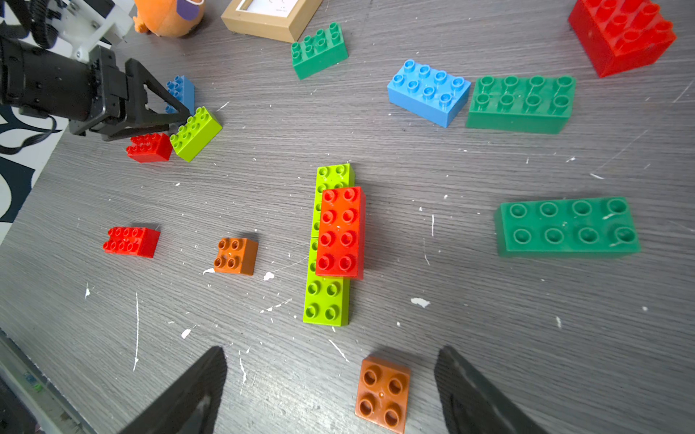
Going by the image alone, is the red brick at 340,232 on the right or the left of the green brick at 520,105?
left
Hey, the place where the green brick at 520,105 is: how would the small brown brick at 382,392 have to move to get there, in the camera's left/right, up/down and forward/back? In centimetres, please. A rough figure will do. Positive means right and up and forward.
[11, 18, 2]
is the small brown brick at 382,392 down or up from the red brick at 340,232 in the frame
down
